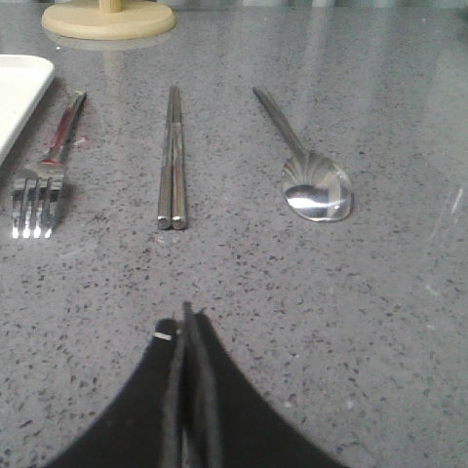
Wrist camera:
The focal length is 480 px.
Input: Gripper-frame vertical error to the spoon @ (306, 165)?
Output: Should be 0.004 meters up.
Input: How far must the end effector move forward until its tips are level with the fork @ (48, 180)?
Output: 0.137 meters from the fingertips.
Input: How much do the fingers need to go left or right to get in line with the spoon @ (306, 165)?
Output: For the spoon @ (306, 165): 0.072 meters to the right.
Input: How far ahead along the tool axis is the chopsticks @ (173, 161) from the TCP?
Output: Still 0.177 meters.
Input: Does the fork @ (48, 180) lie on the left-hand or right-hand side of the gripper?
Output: Left.
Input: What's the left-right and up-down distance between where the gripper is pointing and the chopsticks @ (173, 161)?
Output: 0.006 meters to the left and 0.006 meters up, roughly.
